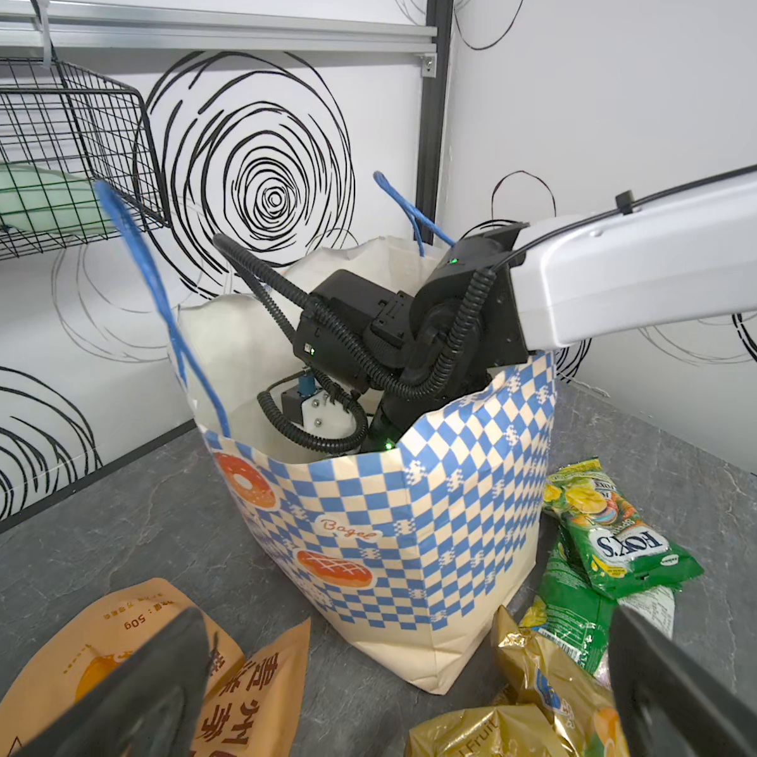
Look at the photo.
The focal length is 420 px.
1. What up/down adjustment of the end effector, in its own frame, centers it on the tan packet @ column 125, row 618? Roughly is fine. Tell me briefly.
Move 9in down.
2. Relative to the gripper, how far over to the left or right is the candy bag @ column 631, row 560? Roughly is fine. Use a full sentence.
To line the gripper up with the candy bag @ column 631, row 560, it needs to move 9in to the right.
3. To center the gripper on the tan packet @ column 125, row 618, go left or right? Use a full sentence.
Relative to the end effector, the tan packet @ column 125, row 618 falls on the left.
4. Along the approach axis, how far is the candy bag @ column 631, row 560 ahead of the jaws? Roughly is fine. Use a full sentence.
Along where the gripper points, the separation between its tips and the candy bag @ column 631, row 560 is 9in.
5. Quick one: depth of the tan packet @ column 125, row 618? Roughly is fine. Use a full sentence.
The picture puts the tan packet @ column 125, row 618 at a depth of 14in.
